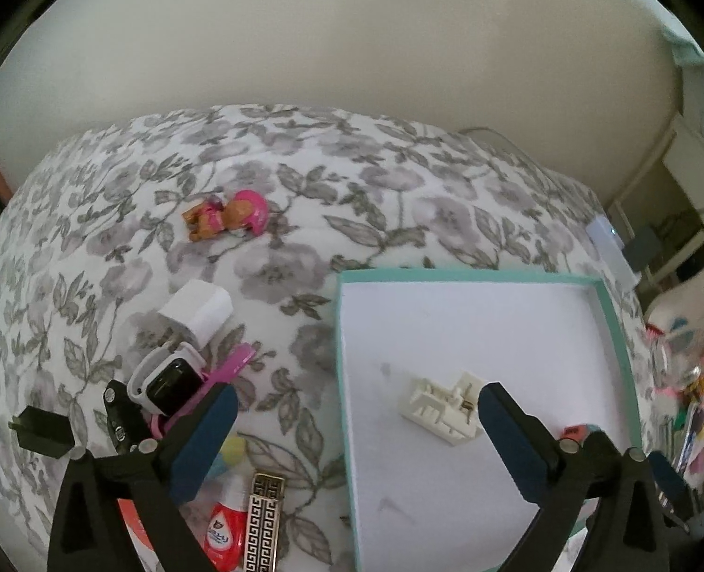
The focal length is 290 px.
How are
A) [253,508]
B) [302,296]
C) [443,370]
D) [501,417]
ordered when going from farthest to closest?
1. [302,296]
2. [443,370]
3. [253,508]
4. [501,417]

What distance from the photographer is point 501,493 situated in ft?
0.49

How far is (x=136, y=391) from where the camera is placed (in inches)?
5.77

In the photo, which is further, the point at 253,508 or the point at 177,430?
the point at 253,508

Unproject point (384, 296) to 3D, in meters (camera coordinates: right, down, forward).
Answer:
(0.025, 0.008, 0.221)

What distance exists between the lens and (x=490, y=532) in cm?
13.4

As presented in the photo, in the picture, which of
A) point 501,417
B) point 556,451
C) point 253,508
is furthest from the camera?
point 253,508

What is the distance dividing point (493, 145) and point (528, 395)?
38.8 centimetres

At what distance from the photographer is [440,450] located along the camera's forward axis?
16.8cm

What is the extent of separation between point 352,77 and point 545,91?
1.030ft

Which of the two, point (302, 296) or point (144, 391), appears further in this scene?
point (302, 296)

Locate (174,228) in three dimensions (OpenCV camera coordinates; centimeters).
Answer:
(-17.6, -6.0, 24.3)

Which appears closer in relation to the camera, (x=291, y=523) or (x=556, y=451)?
(x=556, y=451)

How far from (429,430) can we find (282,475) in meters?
0.10

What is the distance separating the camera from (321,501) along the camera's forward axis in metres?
0.15

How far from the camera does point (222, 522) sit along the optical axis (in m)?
0.12

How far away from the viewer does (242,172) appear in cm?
28.6

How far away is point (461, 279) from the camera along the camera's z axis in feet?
0.71

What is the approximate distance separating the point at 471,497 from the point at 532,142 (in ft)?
1.71

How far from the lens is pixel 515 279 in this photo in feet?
0.73

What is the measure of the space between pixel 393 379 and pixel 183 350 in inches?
5.61

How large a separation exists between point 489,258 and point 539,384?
0.13 metres

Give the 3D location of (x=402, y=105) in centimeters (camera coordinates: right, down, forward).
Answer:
(7.8, -28.7, 38.5)
